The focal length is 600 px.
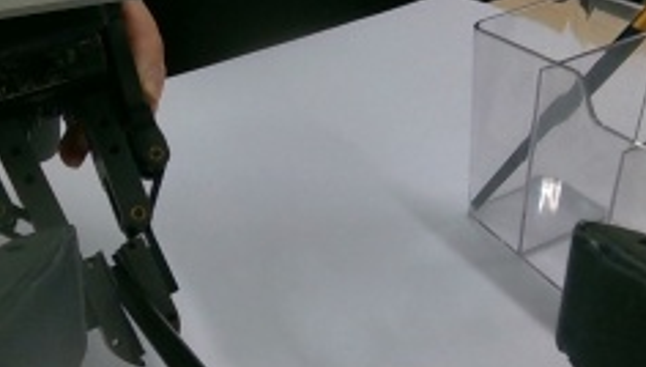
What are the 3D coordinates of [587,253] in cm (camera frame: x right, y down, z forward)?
(3.8, 1.0, 8.9)

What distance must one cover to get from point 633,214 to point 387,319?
0.337 feet

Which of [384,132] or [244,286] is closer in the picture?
[244,286]

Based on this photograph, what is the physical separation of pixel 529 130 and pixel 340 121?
177mm

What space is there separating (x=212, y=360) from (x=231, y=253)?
70mm

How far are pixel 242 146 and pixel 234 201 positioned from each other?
0.201 ft

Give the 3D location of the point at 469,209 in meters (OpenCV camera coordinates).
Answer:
(0.073, 0.014, 0.309)

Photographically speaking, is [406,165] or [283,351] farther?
[406,165]

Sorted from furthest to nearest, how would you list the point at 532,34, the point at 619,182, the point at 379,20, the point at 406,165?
1. the point at 379,20
2. the point at 406,165
3. the point at 532,34
4. the point at 619,182

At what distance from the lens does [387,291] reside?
27.3cm

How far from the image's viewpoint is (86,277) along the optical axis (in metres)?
0.180

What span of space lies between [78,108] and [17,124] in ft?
0.066

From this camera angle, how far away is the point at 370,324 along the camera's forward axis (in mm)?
258

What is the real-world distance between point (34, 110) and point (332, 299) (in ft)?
0.498

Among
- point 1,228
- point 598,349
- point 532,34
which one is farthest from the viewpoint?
point 532,34

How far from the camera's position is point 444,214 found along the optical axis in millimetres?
314

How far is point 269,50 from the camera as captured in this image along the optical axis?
1.724ft

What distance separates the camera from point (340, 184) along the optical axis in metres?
0.347

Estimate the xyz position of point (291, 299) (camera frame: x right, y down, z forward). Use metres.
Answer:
(-0.015, 0.054, 0.275)

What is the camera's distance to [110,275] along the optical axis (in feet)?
0.597

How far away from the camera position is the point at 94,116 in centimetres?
19.1

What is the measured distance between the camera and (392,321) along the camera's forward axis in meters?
0.258
